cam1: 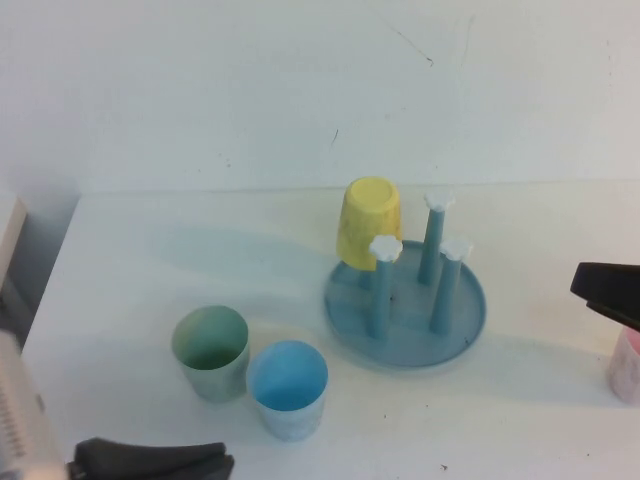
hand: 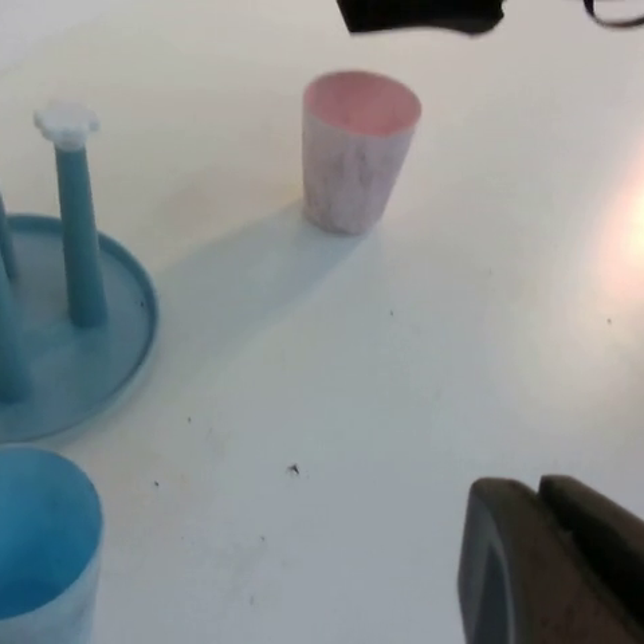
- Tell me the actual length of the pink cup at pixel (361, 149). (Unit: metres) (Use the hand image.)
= 0.105
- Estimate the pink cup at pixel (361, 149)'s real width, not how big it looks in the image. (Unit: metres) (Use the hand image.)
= 0.066
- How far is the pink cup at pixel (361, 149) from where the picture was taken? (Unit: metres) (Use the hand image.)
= 0.500
